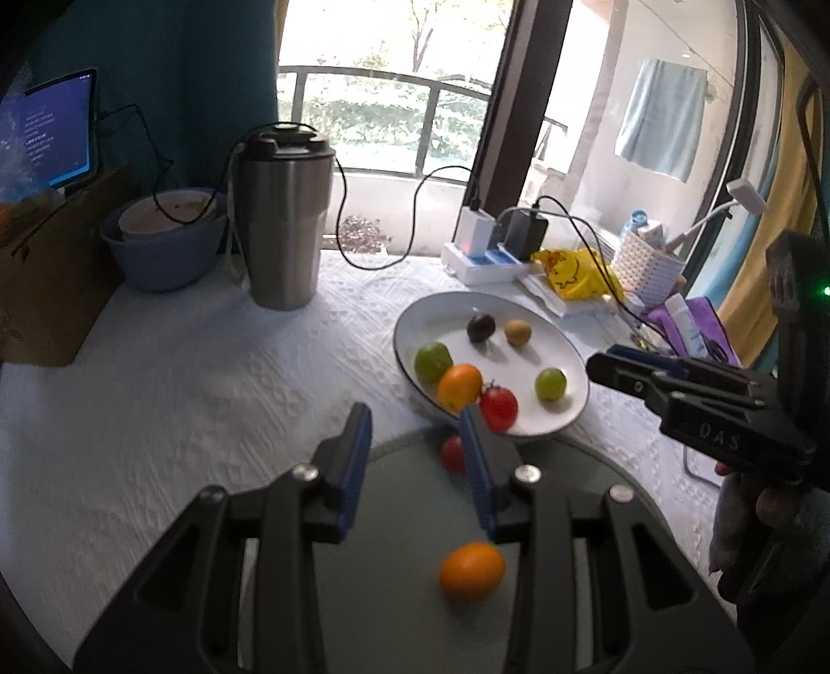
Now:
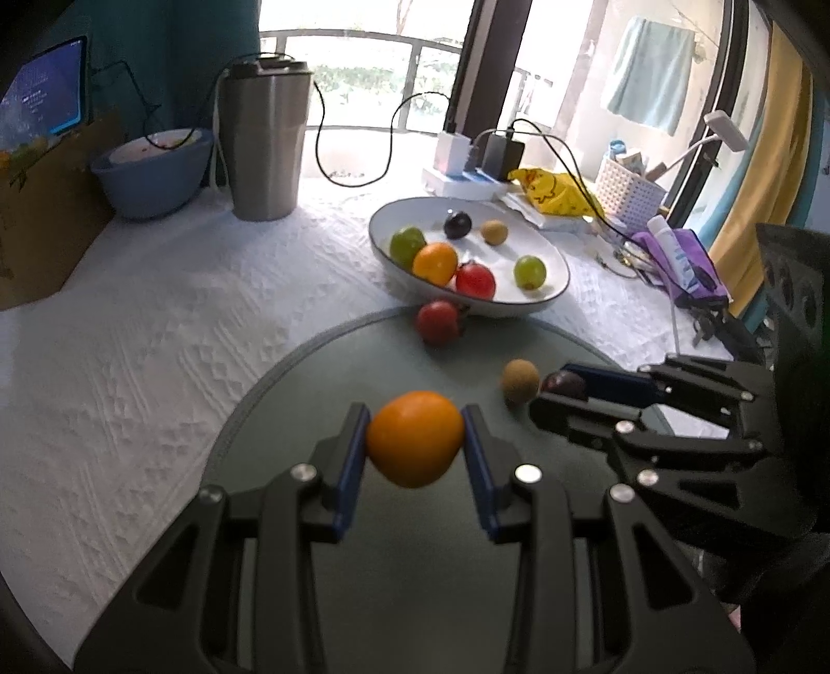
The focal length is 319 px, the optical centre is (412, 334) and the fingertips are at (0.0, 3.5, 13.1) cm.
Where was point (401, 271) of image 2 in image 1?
[427, 397]
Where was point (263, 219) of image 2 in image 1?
[282, 309]
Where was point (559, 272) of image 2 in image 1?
[579, 381]
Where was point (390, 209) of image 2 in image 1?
[413, 312]
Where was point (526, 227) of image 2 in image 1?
[548, 320]
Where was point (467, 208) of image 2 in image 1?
[490, 306]
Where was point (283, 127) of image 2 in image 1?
[302, 219]
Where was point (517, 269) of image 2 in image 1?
[538, 383]
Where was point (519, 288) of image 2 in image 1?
[539, 403]
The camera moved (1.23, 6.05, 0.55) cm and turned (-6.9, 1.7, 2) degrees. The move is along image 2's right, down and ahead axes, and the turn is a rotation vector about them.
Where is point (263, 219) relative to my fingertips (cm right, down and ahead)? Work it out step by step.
In image 1: (282, 309)
Lens distortion: too large to triangulate
Depth ≈ 27.9 cm
Right of the camera ≈ -14.9 cm
Down from the camera ≈ -11.5 cm
Offset = (right, down, depth) − fingertips = (-14.9, -11.5, 27.9) − (0.0, 3.5, 13.1) = (-14.9, -15.0, 14.8) cm
Between the fingers? no
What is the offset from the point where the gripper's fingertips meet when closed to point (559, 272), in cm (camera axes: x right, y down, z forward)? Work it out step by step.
In image 1: (579, 381)
Lens distortion: too large to triangulate
Depth ≈ 25.3 cm
Right of the camera ≈ 12.8 cm
Down from the camera ≈ -5.4 cm
Offset = (right, down, depth) − fingertips = (12.8, -5.4, 25.3) − (0.0, 3.5, 13.1) = (12.8, -8.9, 12.2) cm
Between the fingers? no
